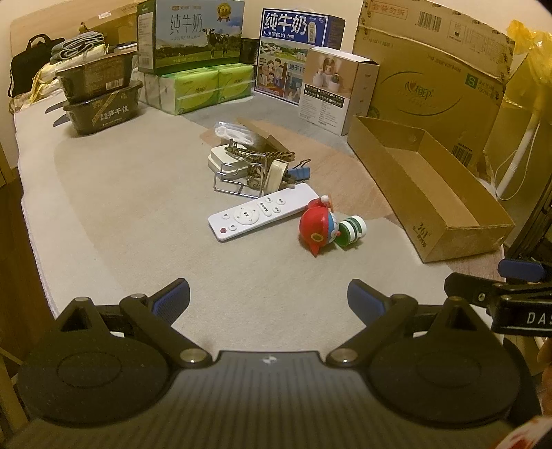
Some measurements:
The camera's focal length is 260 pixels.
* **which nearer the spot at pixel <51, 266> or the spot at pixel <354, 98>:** spot at pixel <51, 266>
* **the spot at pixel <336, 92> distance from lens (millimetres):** 502
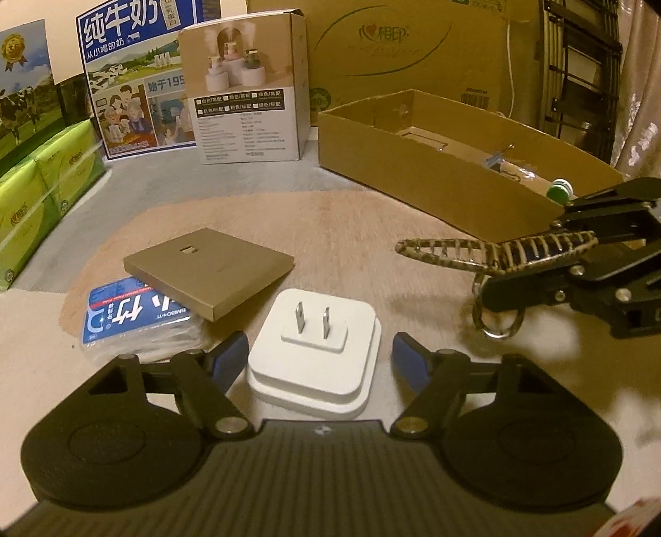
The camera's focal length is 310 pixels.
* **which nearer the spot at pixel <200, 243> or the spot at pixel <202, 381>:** spot at pixel <202, 381>
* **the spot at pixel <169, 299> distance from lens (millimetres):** 160
